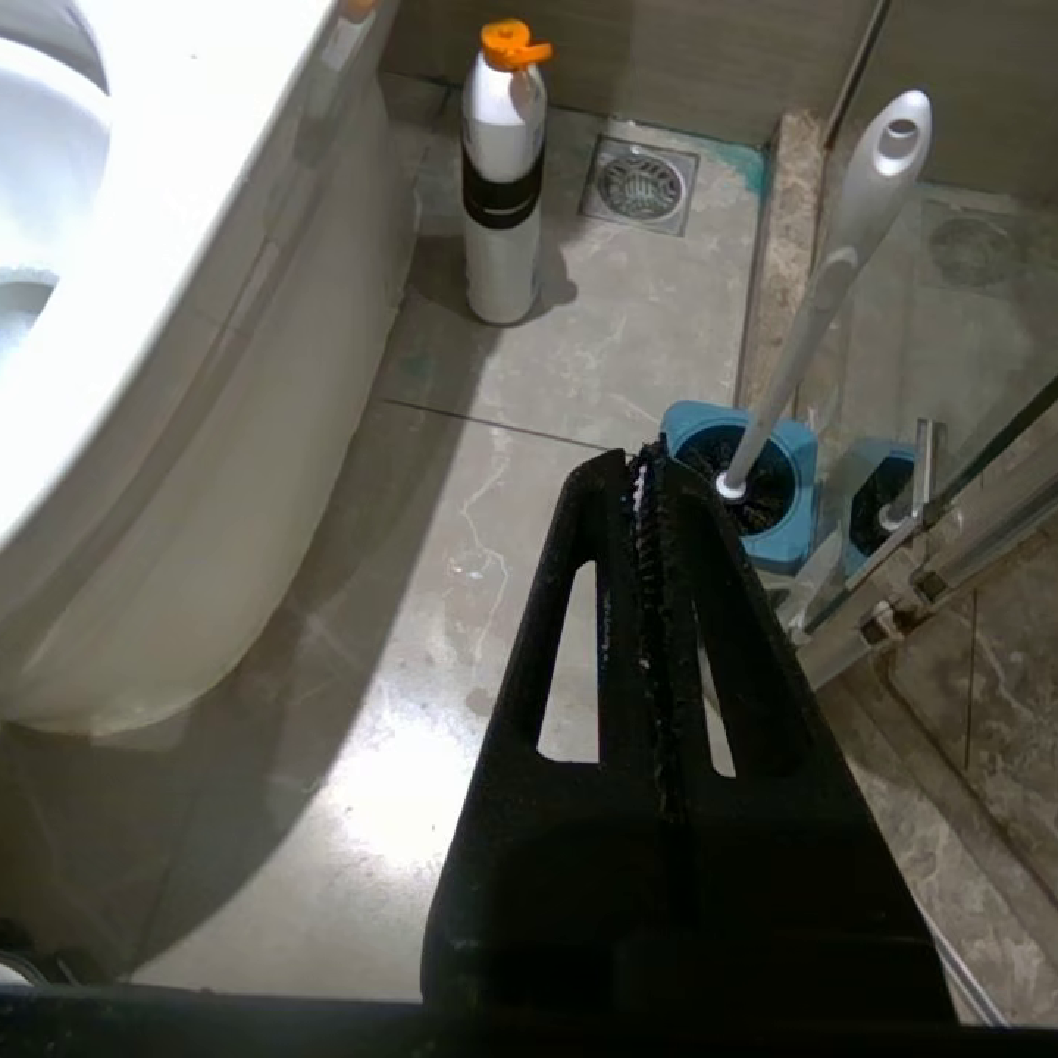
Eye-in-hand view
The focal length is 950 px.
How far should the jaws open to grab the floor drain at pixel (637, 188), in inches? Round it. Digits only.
4
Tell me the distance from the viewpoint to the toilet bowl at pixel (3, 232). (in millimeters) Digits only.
550
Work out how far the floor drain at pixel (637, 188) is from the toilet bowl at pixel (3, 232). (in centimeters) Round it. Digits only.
56
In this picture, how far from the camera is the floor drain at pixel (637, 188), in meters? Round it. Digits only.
0.90
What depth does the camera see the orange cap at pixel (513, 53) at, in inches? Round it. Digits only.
23
